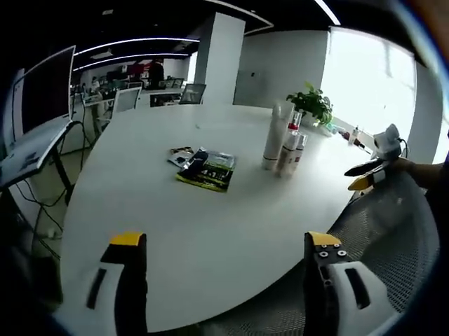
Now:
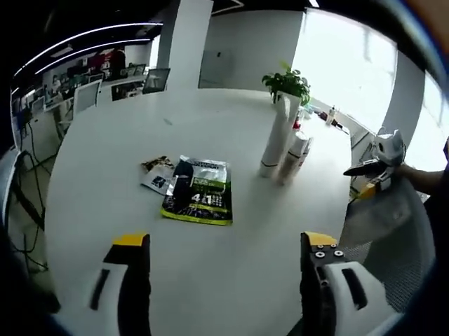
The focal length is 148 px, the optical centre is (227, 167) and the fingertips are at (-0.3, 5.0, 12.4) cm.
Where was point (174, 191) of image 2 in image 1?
[189, 166]
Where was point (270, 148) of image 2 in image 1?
[269, 144]
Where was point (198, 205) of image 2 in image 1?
[204, 176]
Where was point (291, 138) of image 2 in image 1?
[286, 136]
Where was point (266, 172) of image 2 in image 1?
[267, 165]
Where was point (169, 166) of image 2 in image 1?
[190, 153]
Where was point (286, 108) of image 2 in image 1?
[279, 110]
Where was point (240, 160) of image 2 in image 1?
[248, 156]
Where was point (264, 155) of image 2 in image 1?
[265, 150]
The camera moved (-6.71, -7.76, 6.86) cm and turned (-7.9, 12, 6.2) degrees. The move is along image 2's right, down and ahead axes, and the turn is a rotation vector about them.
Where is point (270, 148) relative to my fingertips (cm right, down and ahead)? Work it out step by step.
Same point in image 1: (269, 144)
Lens distortion: small
Corrected for the turn = (269, 144) rotated by (7.9, -12, -6.2) degrees = (234, 121)
Parallax in x = 234 − 270 = -36 px
Pixels from centre = 234 − 227 = 7 px
Depth = (focal length × move right − pixels from centre × move ahead) ÷ parallax = (148 × (-6.71) − 7 × 6.86) ÷ (-36) = (-993.08 − 48.02) ÷ (-36) = -1041.1 ÷ (-36) = 28.9 cm
Right of the camera ≈ 8.8 cm
Down from the camera ≈ -3.9 cm
Offset = (right, down, depth) − fingertips = (8.8, -3.9, 28.9) − (-0.3, 5.0, 12.4) = (9.1, -8.9, 16.5) cm
Is that point where the fingertips would close? no
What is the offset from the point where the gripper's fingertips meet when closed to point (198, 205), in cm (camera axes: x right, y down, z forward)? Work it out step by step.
Same point in image 1: (204, 176)
Lens distortion: small
Corrected for the turn = (204, 176) rotated by (7.9, -12, -6.2) degrees = (171, 160)
Parallax in y = 160 − 205 = -45 px
Pixels from centre = 160 − 167 = -7 px
Depth = (focal length × move down − pixels from centre × move ahead) ÷ parallax = (148 × (-7.76) − (-7) × 6.86) ÷ (-45) = (-1148.48 − (-48.02)) ÷ (-45) = -1100.46 ÷ (-45) = 24.5 cm
Right of the camera = (x − centre x) × depth ÷ focal length = (198 − 227) × 24.5 ÷ 148 = -4.8 cm
Down from the camera = (y − centre y) × depth ÷ focal length = (205 − 167) × 24.5 ÷ 148 = 6.3 cm
Offset = (right, down, depth) − fingertips = (-4.8, 6.3, 24.5) − (-0.3, 5.0, 12.4) = (-4.5, 1.3, 12.1) cm
Is that point where the fingertips would close? no
